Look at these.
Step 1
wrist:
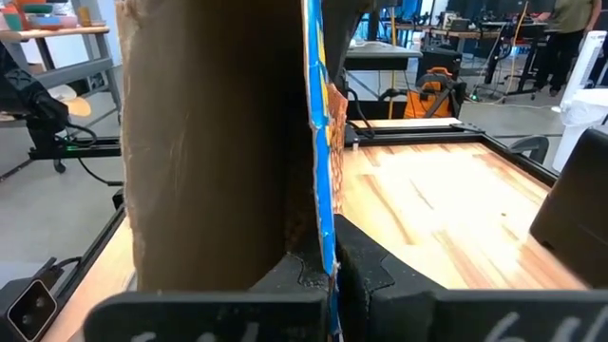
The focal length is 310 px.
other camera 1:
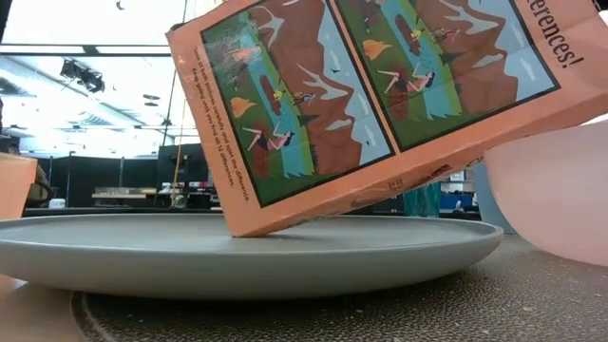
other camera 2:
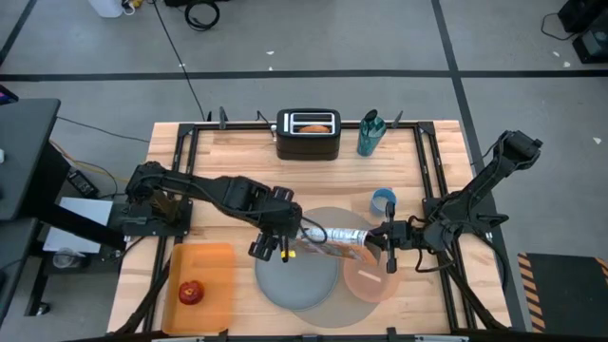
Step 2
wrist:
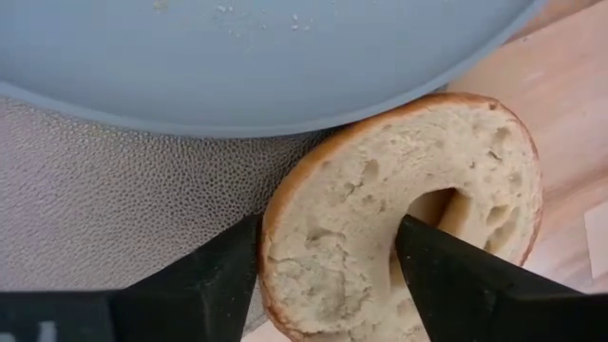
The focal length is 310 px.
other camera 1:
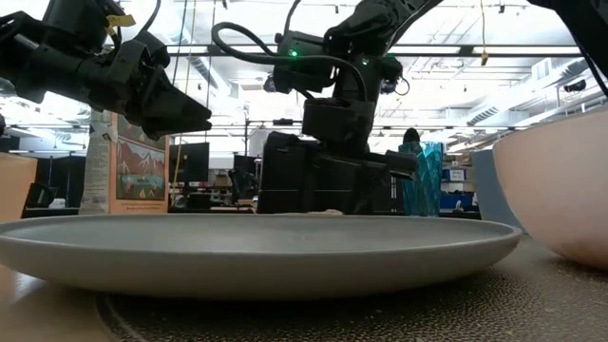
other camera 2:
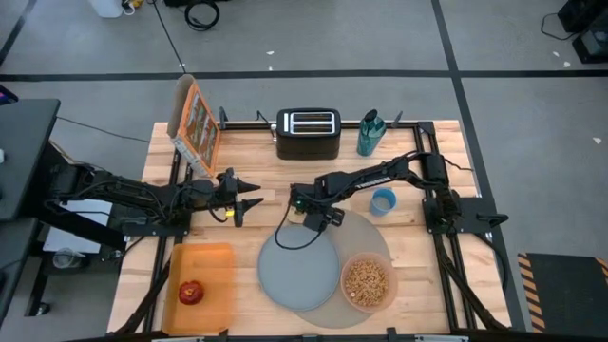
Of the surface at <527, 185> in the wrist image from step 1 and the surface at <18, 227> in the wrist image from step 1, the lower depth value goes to the surface at <527, 185> in the wrist image from step 1.
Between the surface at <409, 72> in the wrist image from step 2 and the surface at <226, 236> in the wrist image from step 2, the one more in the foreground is the surface at <226, 236> in the wrist image from step 2.
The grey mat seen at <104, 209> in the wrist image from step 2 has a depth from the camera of 10 centimeters.
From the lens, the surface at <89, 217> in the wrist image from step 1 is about 181 centimeters away.
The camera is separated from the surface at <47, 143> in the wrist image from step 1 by 63 centimeters.
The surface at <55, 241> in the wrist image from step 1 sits 162 centimeters from the camera.
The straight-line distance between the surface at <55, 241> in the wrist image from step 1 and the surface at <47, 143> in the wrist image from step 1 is 133 centimeters.
